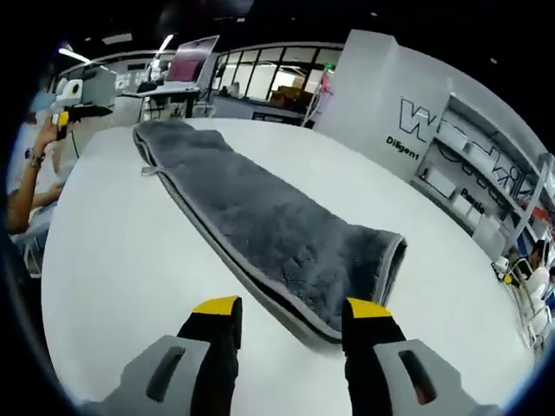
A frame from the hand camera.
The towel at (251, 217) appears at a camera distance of 0.21 m.
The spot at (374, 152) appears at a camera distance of 2.32 m.
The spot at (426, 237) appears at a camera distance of 0.35 m.
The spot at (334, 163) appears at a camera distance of 0.56 m.
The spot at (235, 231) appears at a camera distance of 0.19 m.
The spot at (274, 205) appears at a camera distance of 0.25 m.
